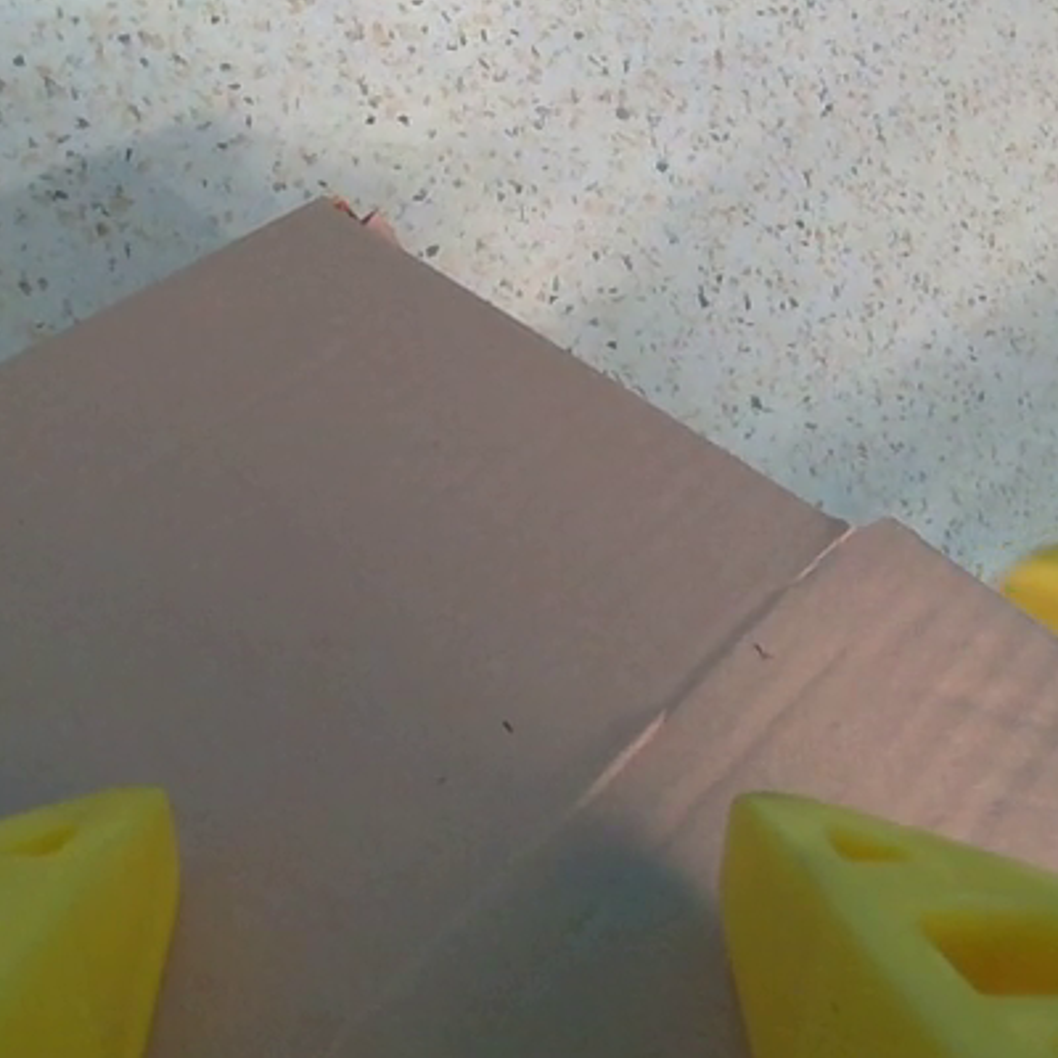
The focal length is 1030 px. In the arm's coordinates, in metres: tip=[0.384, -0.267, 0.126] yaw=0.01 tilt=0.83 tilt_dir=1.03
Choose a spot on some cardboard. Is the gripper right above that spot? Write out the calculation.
Cardboard: pixel (302, 546)
Spot straight below the gripper: (402, 829)
Error right in the image ≈ -0.002 m
Error up in the image ≈ 0.030 m
Image right, in the arm's axes = (cos(yaw), sin(yaw)) = (cos(0.01), sin(0.01)) = (1.000, 0.010)
Image up, in the arm's axes = (-sin(yaw), cos(yaw)) = (-0.010, 1.000)
Move = error right · image right + error up · image up = -0.002 · (1.000, 0.010) + 0.030 · (-0.010, 1.000) = (-0.002, 0.030) m
Goal = tip + move = (0.384, -0.267) + (-0.002, 0.030) = (0.382, -0.237) m
Length of the move = √((-0.002)² + 0.030²) = 0.030 m
Lined up (within 0.02 m)? 0.030 ≥ 0.02, so no
